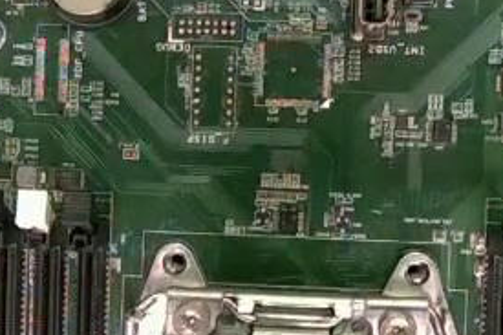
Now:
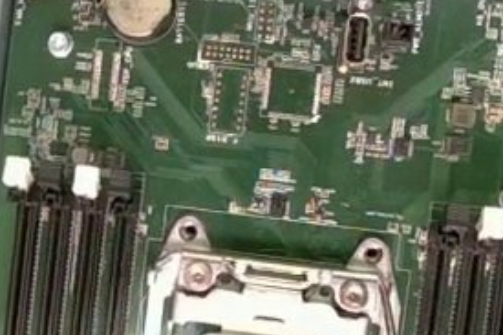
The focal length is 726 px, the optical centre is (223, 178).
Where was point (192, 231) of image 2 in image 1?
[180, 262]
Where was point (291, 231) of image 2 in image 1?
[309, 252]
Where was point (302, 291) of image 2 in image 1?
[329, 330]
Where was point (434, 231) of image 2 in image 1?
[496, 237]
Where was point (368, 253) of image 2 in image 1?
[410, 272]
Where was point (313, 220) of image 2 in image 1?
[336, 235]
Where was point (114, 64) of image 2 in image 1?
[61, 55]
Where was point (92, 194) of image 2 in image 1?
[43, 227]
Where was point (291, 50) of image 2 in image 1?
[289, 17]
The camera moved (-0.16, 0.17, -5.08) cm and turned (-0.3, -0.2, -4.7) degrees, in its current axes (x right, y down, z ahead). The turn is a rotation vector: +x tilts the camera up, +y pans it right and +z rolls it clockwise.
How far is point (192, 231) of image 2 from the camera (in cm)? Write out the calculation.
Match in image 1: (180, 262)
Lens distortion: small
Without the rotation = (180, 262) rotated by (0.3, 0.2, 4.7) degrees = (176, 254)
Shift in y = 254 - 231 = 23 px
Pixels from centre = 254 - 178 = 76 px
Depth = (focal length × move down - pixels from centre × move ahead) / shift = (726 × 0.17 - 76 × (-5.08)) / 23 = (123.42 - (-386.08)) / 23 = 509.5 / 23 = 22.2 cm
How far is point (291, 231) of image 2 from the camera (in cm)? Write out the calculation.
Match in image 1: (309, 252)
Lens distortion: small
Without the rotation = (309, 252) rotated by (0.3, 0.2, 4.7) degrees = (305, 255)
Shift in y = 255 - 231 = 24 px
Pixels from centre = 255 - 178 = 77 px
Depth = (focal length × move down - pixels from centre × move ahead) / shift = (726 × 0.17 - 77 × (-5.08)) / 24 = (123.42 - (-391.16)) / 24 = 514.58 / 24 = 21.4 cm
